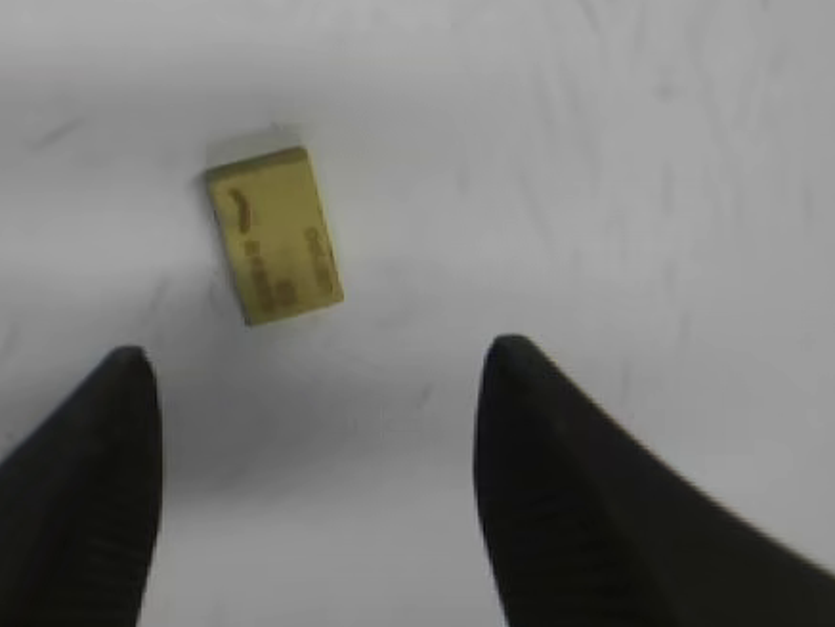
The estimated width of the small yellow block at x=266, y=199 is 2 cm.
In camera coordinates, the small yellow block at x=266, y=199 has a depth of 19 cm.
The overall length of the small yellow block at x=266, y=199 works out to 3 cm.
